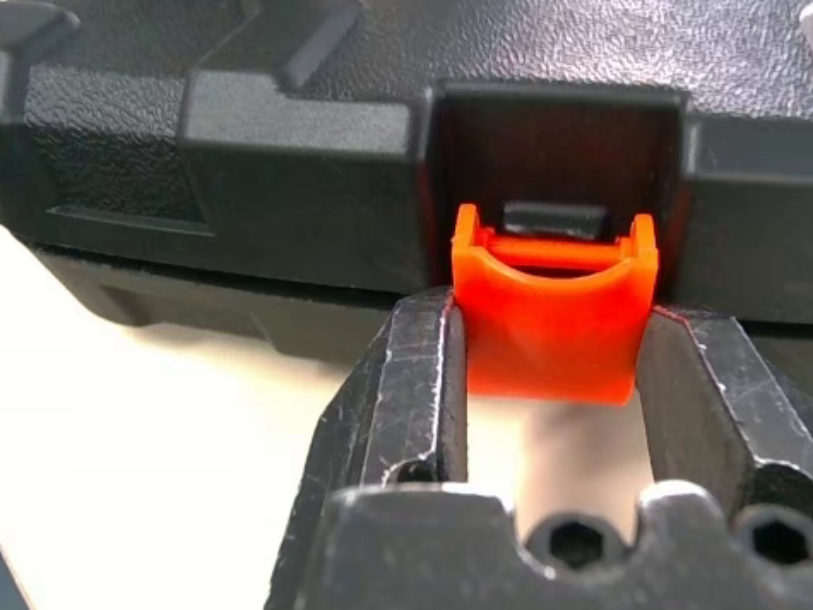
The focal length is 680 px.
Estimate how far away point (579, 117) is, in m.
0.097
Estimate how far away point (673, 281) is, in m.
0.101
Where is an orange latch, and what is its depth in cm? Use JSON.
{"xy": [550, 338], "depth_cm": 10.3}
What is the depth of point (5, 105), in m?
0.109
